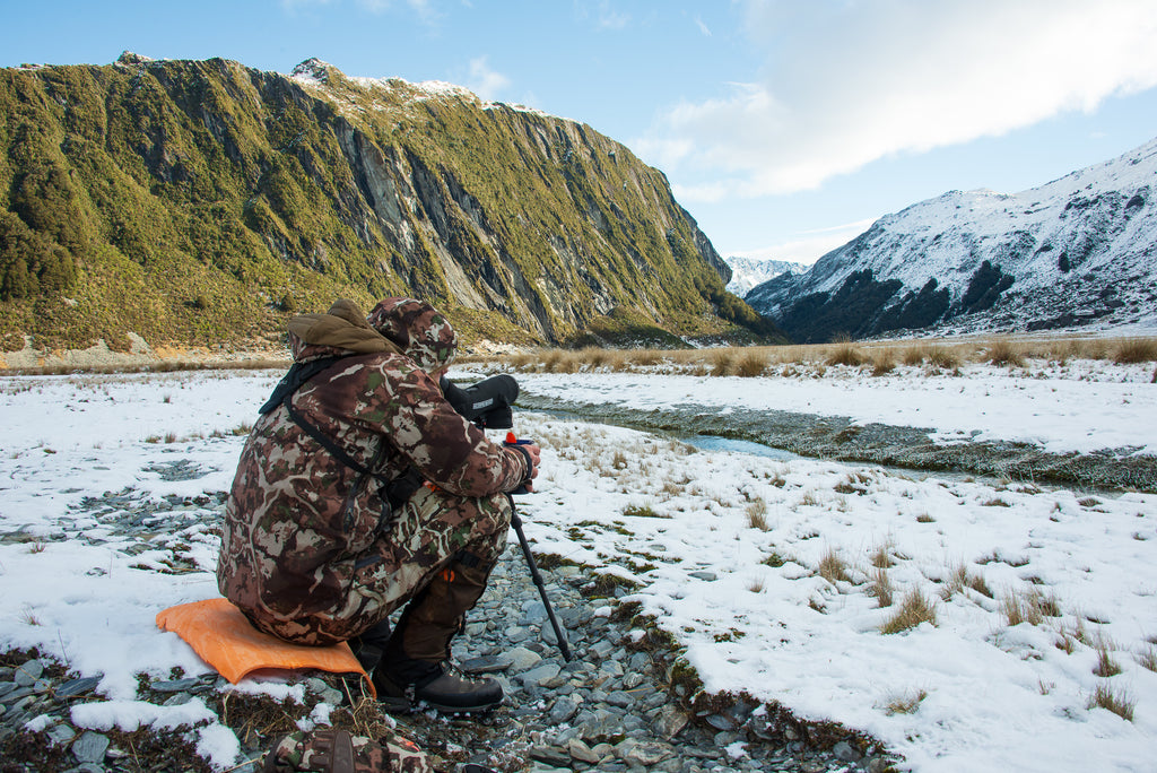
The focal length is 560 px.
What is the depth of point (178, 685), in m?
2.40
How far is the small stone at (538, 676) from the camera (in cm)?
344.9
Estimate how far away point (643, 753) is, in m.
2.74
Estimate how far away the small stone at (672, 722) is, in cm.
298.0
